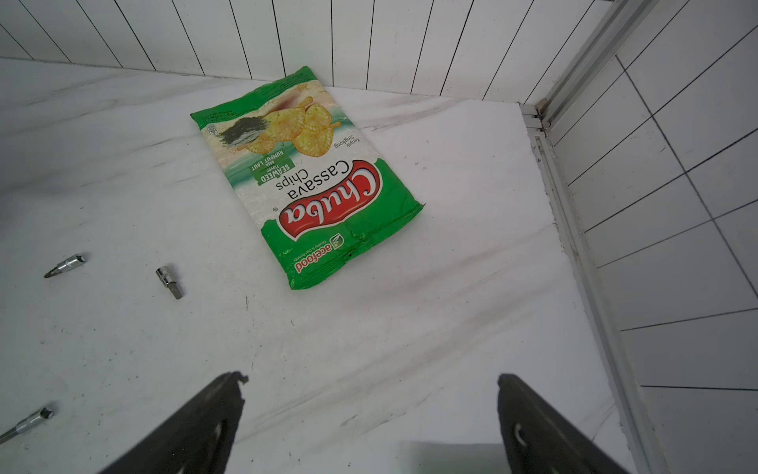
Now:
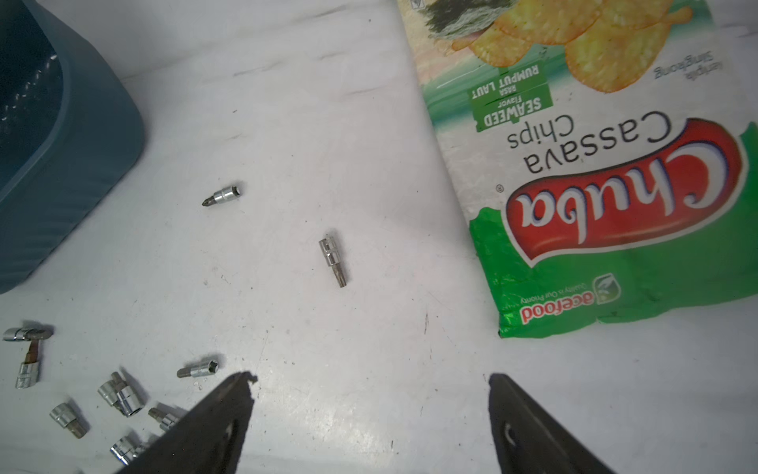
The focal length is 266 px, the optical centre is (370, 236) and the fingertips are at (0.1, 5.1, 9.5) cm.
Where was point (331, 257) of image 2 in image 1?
[165, 279]
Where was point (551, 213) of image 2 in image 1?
[303, 213]
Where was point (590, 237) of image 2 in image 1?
[325, 220]
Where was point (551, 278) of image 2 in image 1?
[307, 243]
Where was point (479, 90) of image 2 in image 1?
[255, 166]
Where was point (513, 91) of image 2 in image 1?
[273, 163]
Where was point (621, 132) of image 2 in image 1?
[329, 171]
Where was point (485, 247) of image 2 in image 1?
[271, 240]
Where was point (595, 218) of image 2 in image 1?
[328, 211]
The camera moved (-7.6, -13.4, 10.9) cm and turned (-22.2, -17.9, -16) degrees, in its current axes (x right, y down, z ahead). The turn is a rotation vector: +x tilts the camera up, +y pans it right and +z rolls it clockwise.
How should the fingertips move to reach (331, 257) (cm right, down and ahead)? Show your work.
In image 1: (165, 279)
Lens distortion: small
Without the rotation = (165, 279) rotated by (22.2, 17.9, 16) degrees = (279, 135)
Disparity in y = 135 − 257 = -122 px
Pixels from centre = 135 − 236 = -101 px
Depth = (focal length × move down − pixels from centre × move ahead) / disparity = (266 × (-13.4) − (-101) × 10.9) / (-122) = (-3564.4 − (-1100.9)) / (-122) = -2463.5 / (-122) = 20.2 cm
Right of the camera = (x − centre x) × depth / focal length = (331 − 370) × 20.2 / 266 = -3.0 cm
Down from the camera = (y − centre y) × depth / focal length = (257 − 236) × 20.2 / 266 = 1.6 cm
From the fingertips = (right, down, depth) − fingertips = (-3.0, 1.6, 20.2) − (0.1, 5.1, 9.5) = (-3.1, -3.5, 10.7) cm
Between the fingers? no
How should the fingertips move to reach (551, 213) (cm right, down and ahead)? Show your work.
In image 1: (303, 213)
Lens distortion: small
Without the rotation = (303, 213) rotated by (22.2, 17.9, 16) degrees = (410, 94)
Disparity in x = 410 − 551 = -141 px
Pixels from centre = 410 − 370 = 40 px
Depth = (focal length × move right − pixels from centre × move ahead) / disparity = (266 × (-7.6) − 40 × 10.9) / (-141) = (-2021.6 − 436) / (-141) = -2457.6 / (-141) = 17.4 cm
Right of the camera = (x − centre x) × depth / focal length = (551 − 370) × 17.4 / 266 = 11.8 cm
Down from the camera = (y − centre y) × depth / focal length = (213 − 236) × 17.4 / 266 = -1.5 cm
From the fingertips = (right, down, depth) − fingertips = (11.8, -1.5, 17.4) − (0.1, 5.1, 9.5) = (11.7, -6.6, 7.9) cm
Between the fingers? no
